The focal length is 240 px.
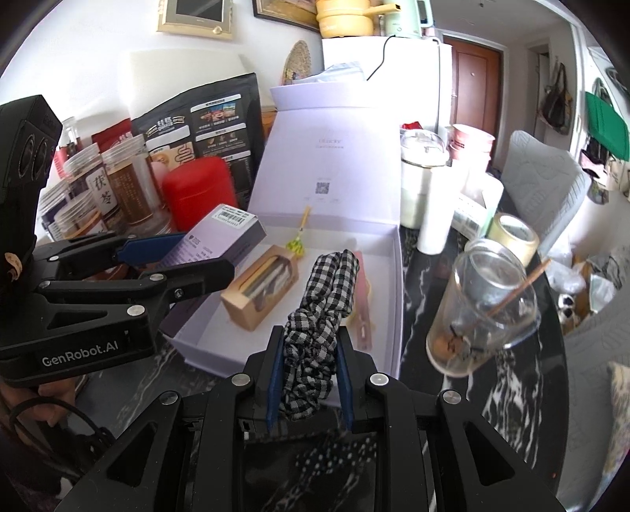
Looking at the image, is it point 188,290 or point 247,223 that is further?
point 247,223

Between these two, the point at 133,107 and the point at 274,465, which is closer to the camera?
the point at 274,465

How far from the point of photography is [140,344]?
2.70 inches

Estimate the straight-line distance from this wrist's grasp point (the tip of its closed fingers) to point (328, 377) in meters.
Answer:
0.032

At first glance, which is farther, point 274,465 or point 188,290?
point 274,465

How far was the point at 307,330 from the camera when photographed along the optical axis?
0.106 metres

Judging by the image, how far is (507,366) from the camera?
0.194 meters

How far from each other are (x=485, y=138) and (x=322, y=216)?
0.340 m

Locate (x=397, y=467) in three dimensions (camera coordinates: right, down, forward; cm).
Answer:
(2.1, 4.7, 4.0)

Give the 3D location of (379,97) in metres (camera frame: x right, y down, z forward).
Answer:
(0.117, -0.288, 0.322)

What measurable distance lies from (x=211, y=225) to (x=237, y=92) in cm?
30.0

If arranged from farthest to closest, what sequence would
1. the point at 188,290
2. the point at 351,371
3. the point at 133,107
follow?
the point at 133,107 → the point at 188,290 → the point at 351,371

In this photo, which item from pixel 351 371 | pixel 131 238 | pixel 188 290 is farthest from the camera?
pixel 131 238

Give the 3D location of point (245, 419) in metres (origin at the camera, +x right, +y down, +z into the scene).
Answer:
(-0.020, 0.047, 0.063)

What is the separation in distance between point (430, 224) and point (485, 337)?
0.212 meters

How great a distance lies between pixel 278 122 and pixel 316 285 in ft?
1.245

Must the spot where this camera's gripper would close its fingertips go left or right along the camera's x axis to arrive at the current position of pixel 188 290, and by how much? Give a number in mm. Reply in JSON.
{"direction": "left", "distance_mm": 60}

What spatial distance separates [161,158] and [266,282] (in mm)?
288

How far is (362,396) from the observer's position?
7.1 cm

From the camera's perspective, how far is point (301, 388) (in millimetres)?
97

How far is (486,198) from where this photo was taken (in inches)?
12.12

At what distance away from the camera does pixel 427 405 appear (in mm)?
66

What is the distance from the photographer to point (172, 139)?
0.319 meters

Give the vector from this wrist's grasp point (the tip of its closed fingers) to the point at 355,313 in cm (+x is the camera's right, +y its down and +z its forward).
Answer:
(4.8, 1.1, 12.3)

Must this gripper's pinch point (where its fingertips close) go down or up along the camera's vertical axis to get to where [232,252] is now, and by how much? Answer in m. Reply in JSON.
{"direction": "up", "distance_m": 0.046}

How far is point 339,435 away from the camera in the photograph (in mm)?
180

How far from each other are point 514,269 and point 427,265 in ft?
0.536
